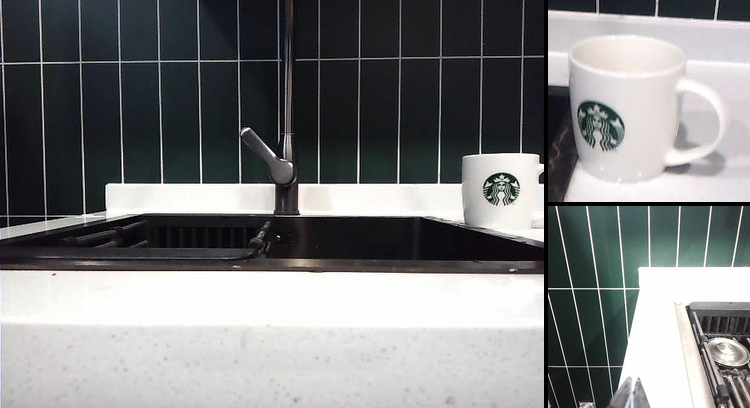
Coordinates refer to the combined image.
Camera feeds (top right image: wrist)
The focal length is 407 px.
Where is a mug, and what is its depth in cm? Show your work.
Position in the image: (629, 108)
Edge pixels: (571, 113), (720, 99)
Span in pixels = sqrt((720 - 571)^2 + (113 - 99)^2) = 150 px
Physical span ≈ 10.7 cm
Distance from the camera = focal length * physical span / span in pixels = 407 * 10.7 / 150 = 29.0 cm
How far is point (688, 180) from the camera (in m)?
0.314
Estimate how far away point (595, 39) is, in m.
0.322
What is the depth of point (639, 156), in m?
0.294
